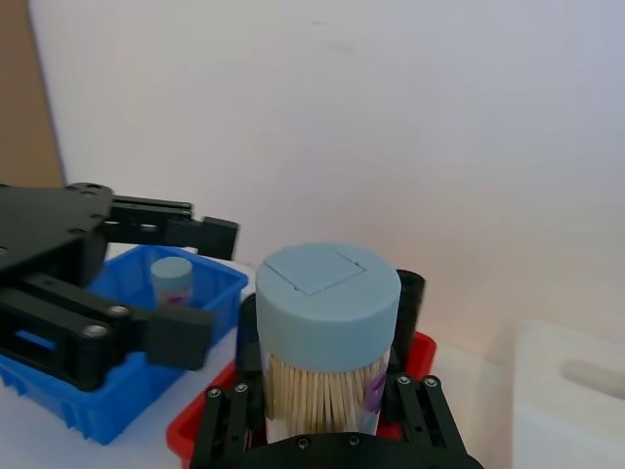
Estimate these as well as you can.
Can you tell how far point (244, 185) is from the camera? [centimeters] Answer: Roughly 59.3 cm.
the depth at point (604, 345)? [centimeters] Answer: Depth: 37.9 cm.
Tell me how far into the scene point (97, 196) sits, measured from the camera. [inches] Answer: Roughly 6.5 in.
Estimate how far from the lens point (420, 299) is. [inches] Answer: 13.7 in, roughly.
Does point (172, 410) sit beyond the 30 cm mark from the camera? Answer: yes
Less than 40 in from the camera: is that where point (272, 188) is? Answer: yes
